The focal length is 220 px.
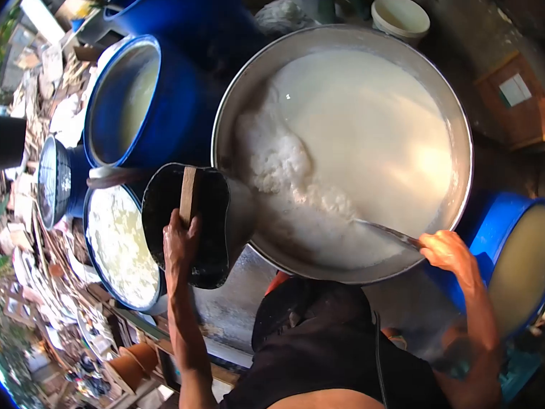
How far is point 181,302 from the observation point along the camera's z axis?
1.278 feet

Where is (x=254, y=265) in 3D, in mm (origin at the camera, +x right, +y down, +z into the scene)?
(-131, 436, 1535)

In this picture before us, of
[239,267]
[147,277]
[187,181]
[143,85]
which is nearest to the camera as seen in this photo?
[187,181]

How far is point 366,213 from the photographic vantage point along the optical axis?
2.155 ft

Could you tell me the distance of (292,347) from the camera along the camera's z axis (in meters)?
0.311

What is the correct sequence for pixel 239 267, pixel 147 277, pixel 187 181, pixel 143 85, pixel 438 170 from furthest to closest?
pixel 239 267, pixel 143 85, pixel 147 277, pixel 438 170, pixel 187 181

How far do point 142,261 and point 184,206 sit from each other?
0.418 m

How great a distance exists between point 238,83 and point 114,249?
2.593ft

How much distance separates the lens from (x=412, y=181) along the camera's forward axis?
24.44 inches

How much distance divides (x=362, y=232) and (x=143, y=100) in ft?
3.587

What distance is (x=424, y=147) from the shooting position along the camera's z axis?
23.32 inches

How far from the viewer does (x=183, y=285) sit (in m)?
0.407

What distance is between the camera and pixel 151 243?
491 millimetres

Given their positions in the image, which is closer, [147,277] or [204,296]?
[147,277]

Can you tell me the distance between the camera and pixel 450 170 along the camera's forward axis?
1.830 feet

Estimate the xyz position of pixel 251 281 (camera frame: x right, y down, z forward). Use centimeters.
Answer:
(-16.2, 57.1, 155.4)

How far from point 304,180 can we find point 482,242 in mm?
663

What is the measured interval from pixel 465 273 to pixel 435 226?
36.5 centimetres

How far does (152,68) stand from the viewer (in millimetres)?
781

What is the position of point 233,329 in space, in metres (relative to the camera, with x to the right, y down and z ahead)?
(-0.346, 1.073, 1.645)

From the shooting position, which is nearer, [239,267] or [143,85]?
[143,85]

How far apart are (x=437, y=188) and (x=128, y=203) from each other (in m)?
1.079

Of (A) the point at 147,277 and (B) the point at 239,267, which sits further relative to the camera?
(B) the point at 239,267
